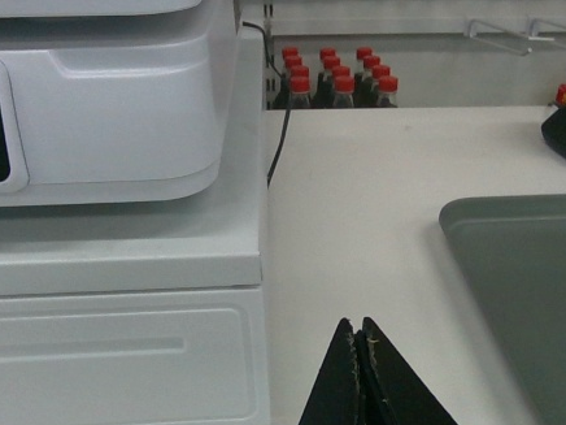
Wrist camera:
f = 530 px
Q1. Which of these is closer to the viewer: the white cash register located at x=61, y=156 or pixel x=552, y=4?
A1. the white cash register located at x=61, y=156

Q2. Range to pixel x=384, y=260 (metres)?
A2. 0.375 m

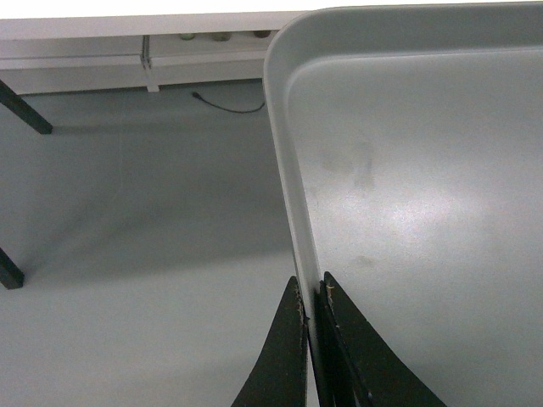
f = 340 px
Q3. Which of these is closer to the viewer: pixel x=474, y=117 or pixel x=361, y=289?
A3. pixel x=361, y=289

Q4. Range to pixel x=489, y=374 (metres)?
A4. 0.096 m

